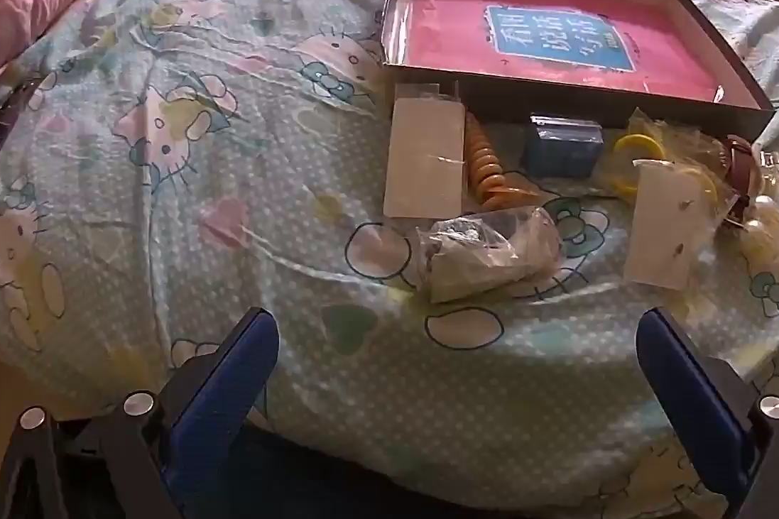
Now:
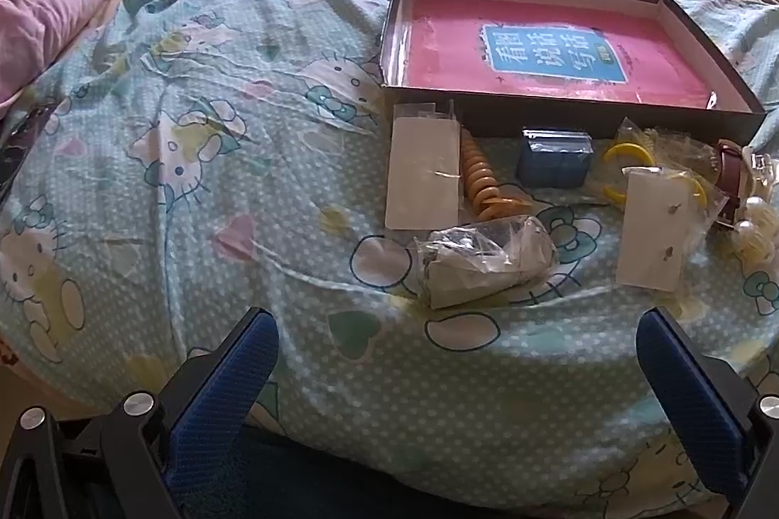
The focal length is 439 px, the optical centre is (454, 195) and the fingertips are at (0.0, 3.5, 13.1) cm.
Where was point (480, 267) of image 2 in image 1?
[486, 261]
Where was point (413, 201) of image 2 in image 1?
[414, 188]
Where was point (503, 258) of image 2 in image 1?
[510, 252]
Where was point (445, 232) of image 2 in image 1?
[449, 222]
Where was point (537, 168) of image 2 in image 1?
[545, 157]
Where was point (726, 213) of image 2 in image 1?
[735, 211]
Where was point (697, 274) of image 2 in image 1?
[705, 273]
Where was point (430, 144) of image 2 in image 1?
[433, 127]
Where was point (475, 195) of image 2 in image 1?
[479, 183]
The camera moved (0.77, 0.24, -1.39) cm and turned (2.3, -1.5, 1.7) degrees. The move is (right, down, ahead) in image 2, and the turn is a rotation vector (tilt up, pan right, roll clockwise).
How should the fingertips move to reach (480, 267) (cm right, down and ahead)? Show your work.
Same point in image 1: (486, 261)
Lens distortion: small
Without the rotation = (486, 261) rotated by (-2.3, 1.5, -1.7) degrees = (500, 278)
Disparity in x = 500 - 480 = 20 px
Pixels from centre = 500 - 454 = 46 px
Depth = (focal length × move right - pixels from centre × move ahead) / disparity = (439 × 0.77 - 46 × (-1.39)) / 20 = (338.03 - (-63.94)) / 20 = 401.97 / 20 = 20.1 cm
Right of the camera = (x - centre x) × depth / focal length = (480 - 454) × 20.1 / 439 = 1.2 cm
Down from the camera = (y - centre y) × depth / focal length = (267 - 195) × 20.1 / 439 = 3.3 cm
From the fingertips = (right, down, depth) - fingertips = (1.2, 3.3, 20.1) - (0.0, 3.5, 13.1) = (1.2, -0.2, 7.0) cm
Is that point where the fingertips would close? no
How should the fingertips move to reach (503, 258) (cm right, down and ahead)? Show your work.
Same point in image 1: (510, 252)
Lens distortion: small
Without the rotation = (510, 252) rotated by (-2.3, 1.5, -1.7) degrees = (524, 268)
Disparity in x = 524 - 503 = 21 px
Pixels from centre = 524 - 454 = 70 px
Depth = (focal length × move right - pixels from centre × move ahead) / disparity = (439 × 0.77 - 70 × (-1.39)) / 21 = (338.03 - (-97.3)) / 21 = 435.33 / 21 = 20.7 cm
Right of the camera = (x - centre x) × depth / focal length = (503 - 454) × 20.7 / 439 = 2.3 cm
Down from the camera = (y - centre y) × depth / focal length = (258 - 195) × 20.7 / 439 = 3.0 cm
From the fingertips = (right, down, depth) - fingertips = (2.3, 3.0, 20.7) - (0.0, 3.5, 13.1) = (2.3, -0.5, 7.6) cm
Is that point where the fingertips would close? no
